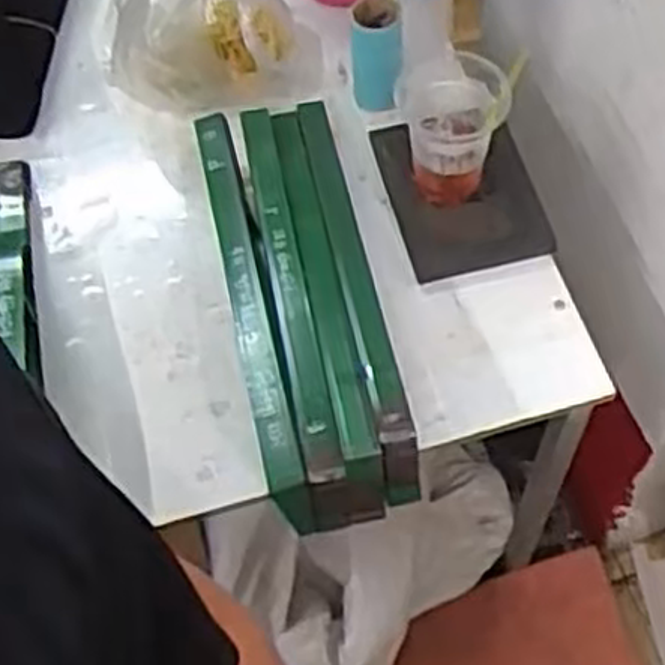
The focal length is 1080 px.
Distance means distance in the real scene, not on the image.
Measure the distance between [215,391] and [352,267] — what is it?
0.629 ft

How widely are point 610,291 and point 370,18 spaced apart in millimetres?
438

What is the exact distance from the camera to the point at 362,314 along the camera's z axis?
3.520 ft

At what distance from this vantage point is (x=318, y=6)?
4.483 feet

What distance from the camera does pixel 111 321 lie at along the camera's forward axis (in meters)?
1.13

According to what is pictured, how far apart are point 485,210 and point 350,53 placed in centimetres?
23.4

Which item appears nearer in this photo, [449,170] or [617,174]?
[449,170]

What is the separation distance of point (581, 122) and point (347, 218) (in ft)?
1.00

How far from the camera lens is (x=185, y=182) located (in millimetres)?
1193

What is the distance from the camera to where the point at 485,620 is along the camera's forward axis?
1.62 meters

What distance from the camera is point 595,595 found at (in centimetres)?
160.6

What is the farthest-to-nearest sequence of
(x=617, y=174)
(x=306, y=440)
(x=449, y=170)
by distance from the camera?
(x=617, y=174), (x=449, y=170), (x=306, y=440)

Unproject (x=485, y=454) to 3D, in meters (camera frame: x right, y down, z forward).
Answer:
(0.239, 0.188, 1.671)

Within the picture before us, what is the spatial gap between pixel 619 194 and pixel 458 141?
0.27m

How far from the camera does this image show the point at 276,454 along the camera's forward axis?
92.4 cm

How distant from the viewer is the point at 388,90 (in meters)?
1.18

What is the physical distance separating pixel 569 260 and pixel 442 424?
0.37 m

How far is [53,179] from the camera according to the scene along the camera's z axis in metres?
1.21

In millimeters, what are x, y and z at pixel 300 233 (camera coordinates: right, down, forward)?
(-33, -106, 1149)

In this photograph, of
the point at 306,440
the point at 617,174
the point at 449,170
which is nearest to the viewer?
the point at 306,440

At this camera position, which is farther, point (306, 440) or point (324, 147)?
point (324, 147)

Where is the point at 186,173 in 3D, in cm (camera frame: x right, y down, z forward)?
(-15.9, -17.6, 119.1)
